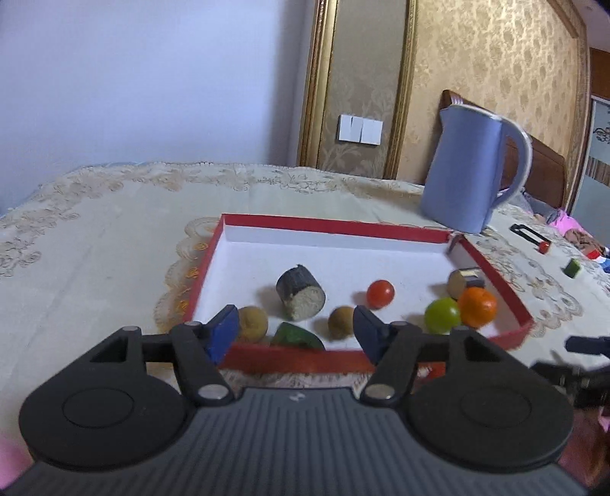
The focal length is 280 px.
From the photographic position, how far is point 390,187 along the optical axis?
0.627m

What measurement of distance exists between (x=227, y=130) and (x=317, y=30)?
1.416 ft

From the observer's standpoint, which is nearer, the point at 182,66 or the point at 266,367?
the point at 266,367

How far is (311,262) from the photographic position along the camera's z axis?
0.305 metres

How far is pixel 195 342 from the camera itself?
85mm

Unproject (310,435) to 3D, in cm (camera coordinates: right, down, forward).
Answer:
(0.2, 3.9, 4.7)

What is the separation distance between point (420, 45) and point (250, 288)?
44.69 inches

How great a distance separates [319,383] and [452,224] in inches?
16.07

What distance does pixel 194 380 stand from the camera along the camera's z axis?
64mm

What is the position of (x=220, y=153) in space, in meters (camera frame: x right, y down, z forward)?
(-0.254, -0.286, 0.869)

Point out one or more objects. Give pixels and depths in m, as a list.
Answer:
- red tomato (380,293): 0.242 m
- orange (477,307): 0.224 m
- green tomato (442,316): 0.214 m
- red tray (335,223): 0.330 m
- dark cut cylinder (300,292): 0.211 m

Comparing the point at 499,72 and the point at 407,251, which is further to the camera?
the point at 499,72

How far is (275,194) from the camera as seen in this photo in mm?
479

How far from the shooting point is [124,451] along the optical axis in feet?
0.116

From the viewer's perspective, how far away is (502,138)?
0.389 meters

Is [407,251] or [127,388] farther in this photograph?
[407,251]

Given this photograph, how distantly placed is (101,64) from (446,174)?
3.235 ft

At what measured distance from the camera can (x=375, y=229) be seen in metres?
0.337
